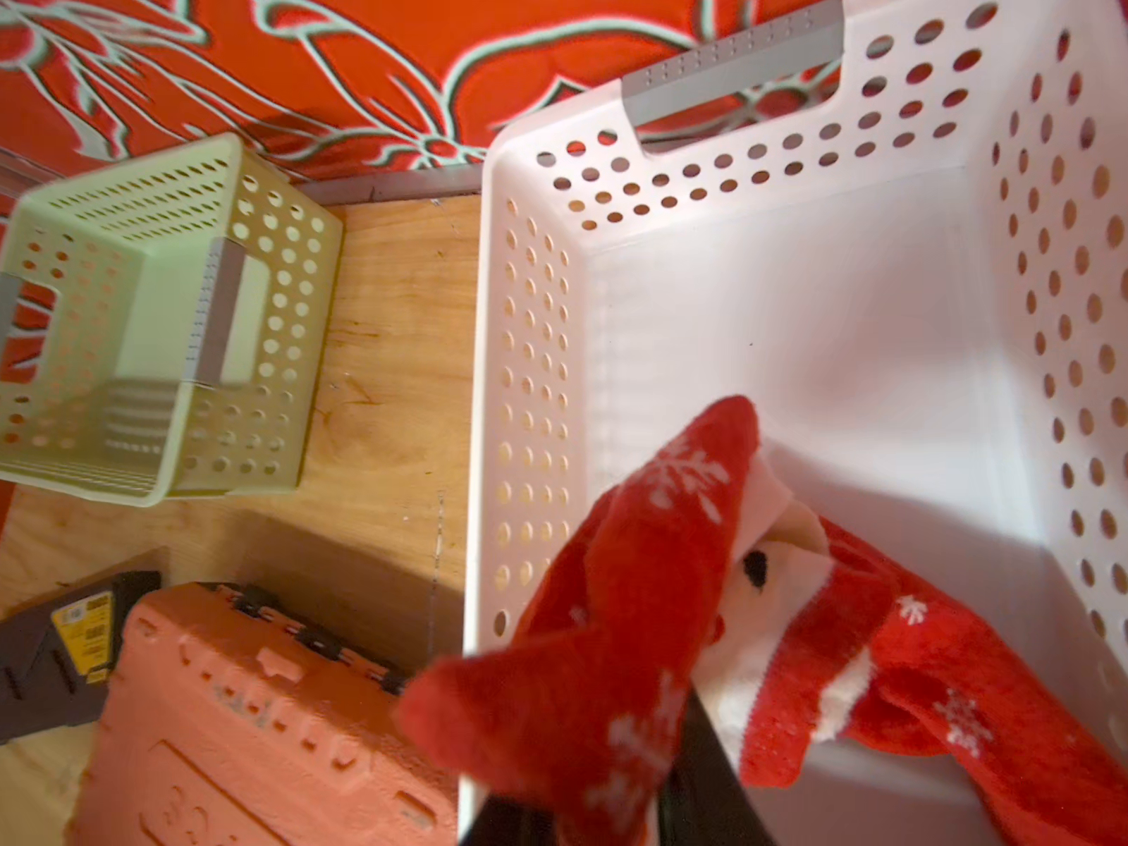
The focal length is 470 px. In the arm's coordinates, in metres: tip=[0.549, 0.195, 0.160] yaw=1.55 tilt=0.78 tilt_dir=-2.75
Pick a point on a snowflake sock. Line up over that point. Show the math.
Snowflake sock: at (927, 660)
Going straight down, the gripper lands at: (618, 682)
Offset right in the image ≈ 0.069 m
Offset up in the image ≈ -0.009 m (measured parallel to the ground, though from here the point appears above the landing spot)
Image right, in the arm's axes = (cos(yaw), sin(yaw)) = (cos(1.55), sin(1.55)) = (0.021, 1.000)
Image up, in the arm's axes = (-sin(yaw), cos(yaw)) = (-1.000, 0.021)
Move = offset right · image right + offset up · image up = 0.069 · (0.021, 1.000) + (-0.009) · (-1.000, 0.021) = (0.010, 0.069) m
New position = tip + move = (0.549, 0.195) + (0.010, 0.069) = (0.559, 0.264) m
Distance to move = √(0.010² + 0.069²) = 0.070 m
Lined up already (within 0.02 m)? 0.070 ≥ 0.02, so no
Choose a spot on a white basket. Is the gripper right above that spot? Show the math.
White basket: at (532, 367)
Going straight down, the gripper lands at: (618, 682)
Offset right in the image ≈ -0.075 m
Offset up in the image ≈ 0.096 m
Image right, in the arm's axes = (cos(yaw), sin(yaw)) = (cos(1.55), sin(1.55)) = (0.021, 1.000)
Image up, in the arm's axes = (-sin(yaw), cos(yaw)) = (-1.000, 0.021)
Move = offset right · image right + offset up · image up = -0.075 · (0.021, 1.000) + 0.096 · (-1.000, 0.021) = (-0.098, -0.073) m
New position = tip + move = (0.549, 0.195) + (-0.098, -0.073) = (0.451, 0.122) m
Distance to move = √((-0.098)² + (-0.073)²) = 0.122 m
Lined up (within 0.02 m)? 0.122 ≥ 0.02, so no
